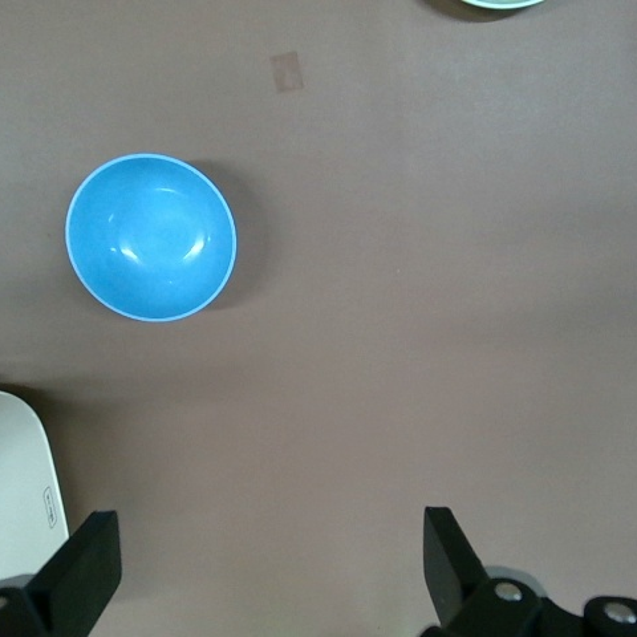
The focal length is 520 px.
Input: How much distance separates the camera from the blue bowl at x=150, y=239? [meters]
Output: Close to 0.455 m.
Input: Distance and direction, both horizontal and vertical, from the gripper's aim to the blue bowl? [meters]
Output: 0.128 m left and 0.111 m up should do it.
